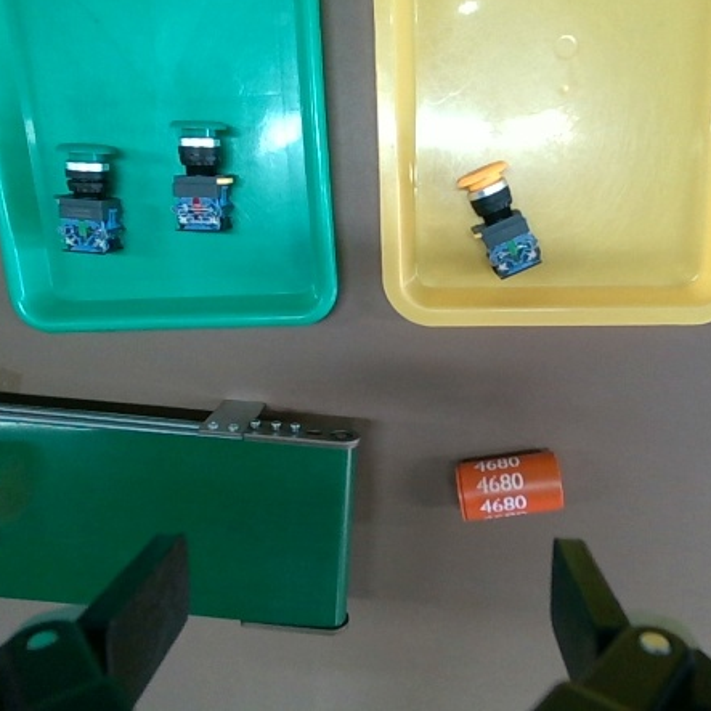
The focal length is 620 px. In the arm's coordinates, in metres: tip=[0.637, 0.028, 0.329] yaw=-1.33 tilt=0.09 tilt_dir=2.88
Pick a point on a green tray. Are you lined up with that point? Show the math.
Green tray: pixel (100, 40)
Going straight down, the gripper lands at: (416, 323)
Gap right in the picture ≈ -0.227 m
Gap up in the picture ≈ 0.212 m
Picture right, in the arm's axes = (cos(yaw), sin(yaw)) = (cos(-1.33), sin(-1.33)) = (0.238, -0.971)
Picture up, in the arm's axes = (-sin(yaw), cos(yaw)) = (0.971, 0.238)
Move = gap right × picture right + gap up × picture up = -0.227 × (0.238, -0.971) + 0.212 × (0.971, 0.238) = (0.152, 0.271) m
Goal = tip + move = (0.637, 0.028) + (0.152, 0.271) = (0.789, 0.299) m
Length of the move = √(0.152² + 0.271²) = 0.311 m
Lined up (within 0.02 m)? 0.311 ≥ 0.02, so no
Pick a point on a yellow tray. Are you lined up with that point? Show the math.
Yellow tray: pixel (599, 65)
Going straight down, the gripper lands at: (416, 323)
Gap right in the picture ≈ 0.133 m
Gap up in the picture ≈ 0.187 m
Picture right, in the arm's axes = (cos(yaw), sin(yaw)) = (cos(-1.33), sin(-1.33)) = (0.238, -0.971)
Picture up, in the arm's axes = (-sin(yaw), cos(yaw)) = (0.971, 0.238)
Move = gap right × picture right + gap up × picture up = 0.133 × (0.238, -0.971) + 0.187 × (0.971, 0.238) = (0.213, -0.085) m
Goal = tip + move = (0.637, 0.028) + (0.213, -0.085) = (0.850, -0.057) m
Length of the move = √(0.213² + (-0.085)²) = 0.229 m
Lined up (within 0.02 m)? 0.229 ≥ 0.02, so no
